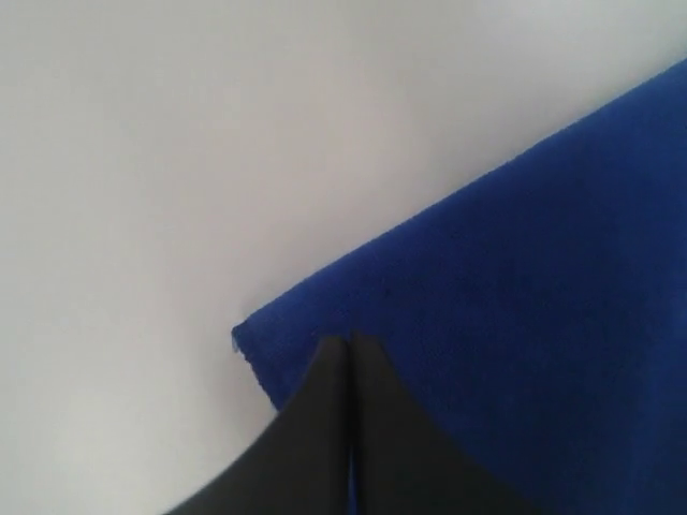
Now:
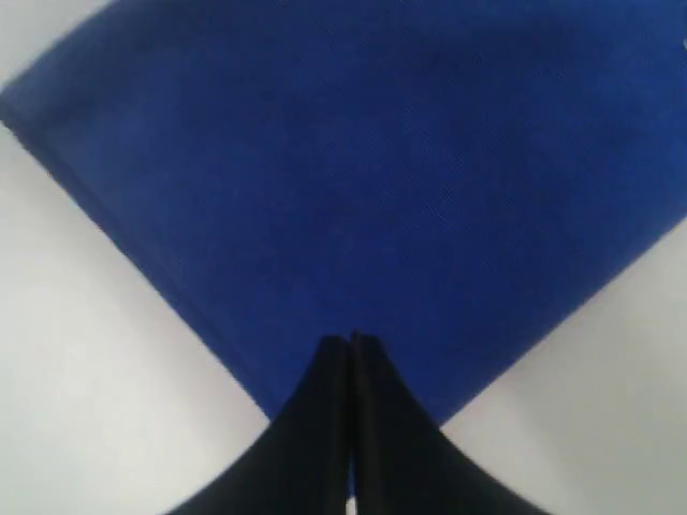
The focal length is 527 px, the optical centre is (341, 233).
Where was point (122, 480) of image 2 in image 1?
out of view
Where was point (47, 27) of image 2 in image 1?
[277, 285]
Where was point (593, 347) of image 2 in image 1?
out of view
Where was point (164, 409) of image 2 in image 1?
out of view
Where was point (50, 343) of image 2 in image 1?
out of view
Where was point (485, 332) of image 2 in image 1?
out of view
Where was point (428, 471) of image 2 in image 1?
on the gripper
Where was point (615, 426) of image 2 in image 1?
out of view
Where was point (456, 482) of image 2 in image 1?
on the gripper
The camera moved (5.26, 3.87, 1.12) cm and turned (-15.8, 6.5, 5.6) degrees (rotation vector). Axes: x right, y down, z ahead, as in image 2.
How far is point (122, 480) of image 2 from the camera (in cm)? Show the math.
Same point in image 1: out of view, so can't triangulate
Depth by eye ≈ 18.3 cm
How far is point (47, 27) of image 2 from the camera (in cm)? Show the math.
Same point in image 1: (277, 285)
Lens distortion: small
Without the rotation = (277, 285) rotated by (15.8, -6.5, -5.6) degrees = (212, 147)
Disparity in x = 212 - 47 = 165 px
Pixels from centre = 212 - 341 = -129 px
Depth = (focal length · move right - pixels from centre · move ahead) / disparity = (527 · 5.26 - (-129) · 1.12) / 165 = (2772.02 - (-144.48)) / 165 = 2916.5 / 165 = 17.7 cm
